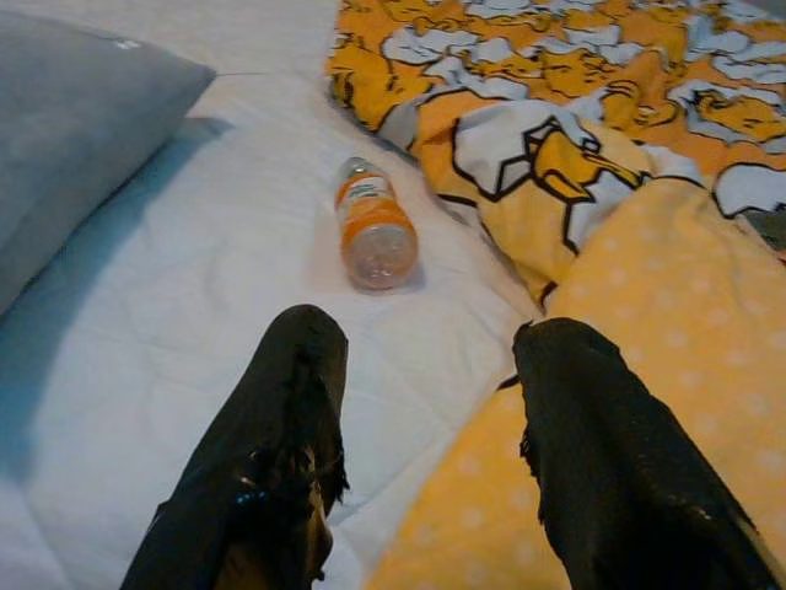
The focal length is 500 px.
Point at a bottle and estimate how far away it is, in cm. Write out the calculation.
Location: (373, 235)
Opposite edges: (340, 227), (409, 219)
Apparent size = sqrt((409 - 340)**2 + (227 - 219)**2) = 69 px
Actual size ~ 5.3 cm
Depth = focal length * actual size / apparent size = 500 * 5.3 / 69 = 38.4 cm
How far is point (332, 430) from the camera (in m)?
0.079
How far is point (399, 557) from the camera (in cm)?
27.0
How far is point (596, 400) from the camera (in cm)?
7.1
